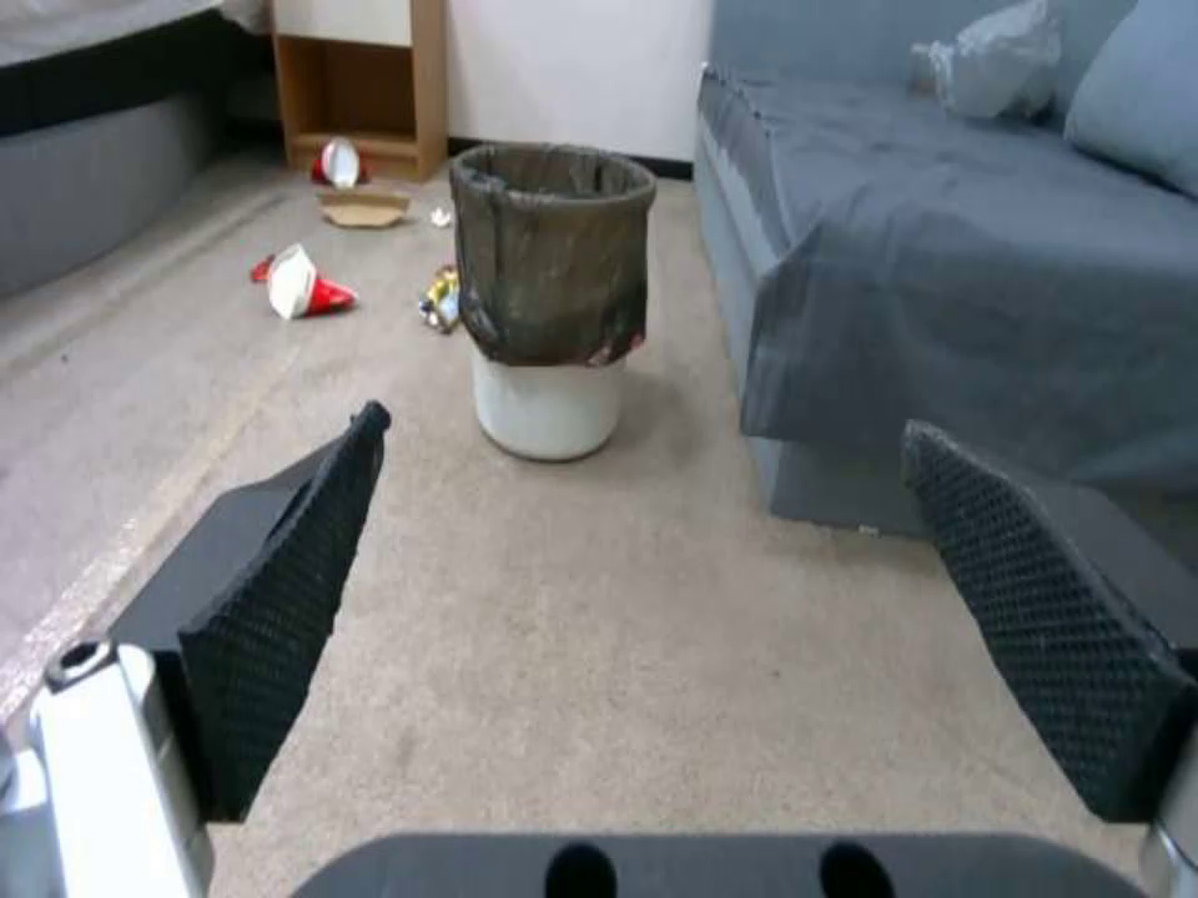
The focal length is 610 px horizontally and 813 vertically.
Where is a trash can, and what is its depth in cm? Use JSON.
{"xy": [550, 235], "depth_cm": 66.6}
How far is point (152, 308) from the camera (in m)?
1.026
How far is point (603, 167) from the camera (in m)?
0.849
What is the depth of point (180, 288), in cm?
109.2
